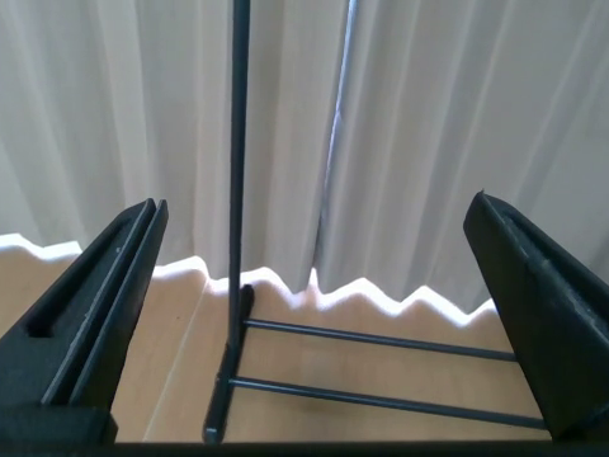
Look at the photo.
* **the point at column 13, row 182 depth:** 99.2 cm
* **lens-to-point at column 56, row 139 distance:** 89.8 cm
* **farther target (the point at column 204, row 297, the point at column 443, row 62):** the point at column 204, row 297
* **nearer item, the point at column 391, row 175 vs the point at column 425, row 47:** the point at column 425, row 47
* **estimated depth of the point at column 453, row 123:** 79.8 cm
